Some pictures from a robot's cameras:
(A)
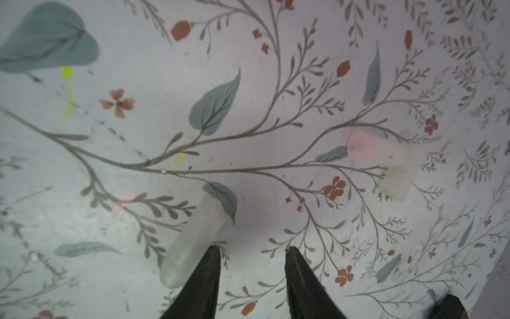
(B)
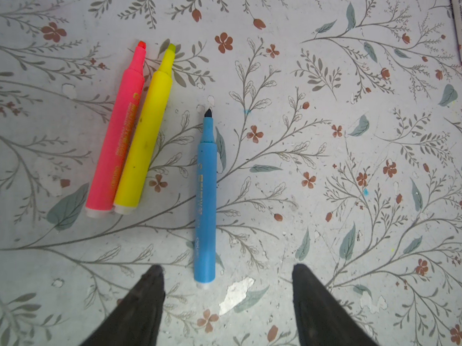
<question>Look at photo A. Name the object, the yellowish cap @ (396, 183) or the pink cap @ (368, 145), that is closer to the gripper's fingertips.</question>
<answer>pink cap</answer>
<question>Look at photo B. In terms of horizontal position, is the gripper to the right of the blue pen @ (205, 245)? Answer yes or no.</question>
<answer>Yes</answer>
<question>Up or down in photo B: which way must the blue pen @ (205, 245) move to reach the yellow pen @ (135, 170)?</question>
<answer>up</answer>
